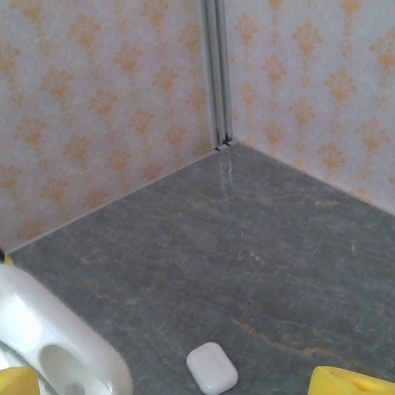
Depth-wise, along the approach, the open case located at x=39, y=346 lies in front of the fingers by 1.3cm.
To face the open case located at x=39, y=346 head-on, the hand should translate 3.6cm to the left and 0.1cm up.
